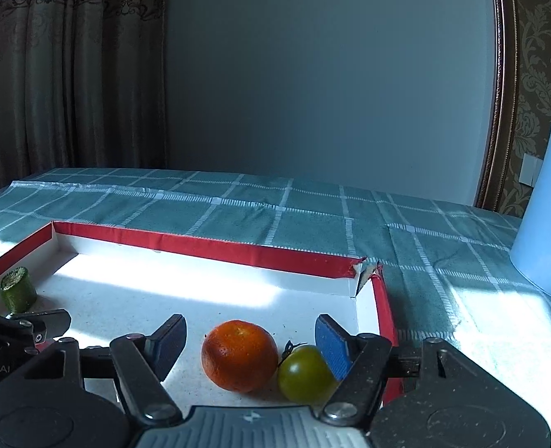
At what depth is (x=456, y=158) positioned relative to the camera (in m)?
0.868

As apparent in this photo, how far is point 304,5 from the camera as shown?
884 mm

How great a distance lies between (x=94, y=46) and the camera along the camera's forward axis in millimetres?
787

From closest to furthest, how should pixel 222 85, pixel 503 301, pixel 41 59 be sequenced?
pixel 503 301
pixel 41 59
pixel 222 85

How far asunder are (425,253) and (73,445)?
1.240 feet

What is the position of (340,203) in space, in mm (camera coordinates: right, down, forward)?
(102, -32, 475)

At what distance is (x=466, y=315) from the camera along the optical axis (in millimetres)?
236

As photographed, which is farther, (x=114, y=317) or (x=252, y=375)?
(x=114, y=317)

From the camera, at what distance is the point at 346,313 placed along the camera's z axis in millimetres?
235

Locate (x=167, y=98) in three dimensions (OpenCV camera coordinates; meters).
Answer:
(-0.462, -0.556, 1.214)

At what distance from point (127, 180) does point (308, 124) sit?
0.703 metres

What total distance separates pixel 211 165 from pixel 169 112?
315 mm

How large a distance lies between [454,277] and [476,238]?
6.31 inches

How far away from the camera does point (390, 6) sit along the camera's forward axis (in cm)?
77.6

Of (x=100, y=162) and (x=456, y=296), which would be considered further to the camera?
(x=100, y=162)

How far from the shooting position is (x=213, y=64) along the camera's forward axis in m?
1.085

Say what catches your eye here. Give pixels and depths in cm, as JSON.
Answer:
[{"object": "orange", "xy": [239, 355], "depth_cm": 15.2}, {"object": "red-rimmed tray", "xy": [188, 242], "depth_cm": 26.2}]

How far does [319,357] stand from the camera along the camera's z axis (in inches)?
6.08
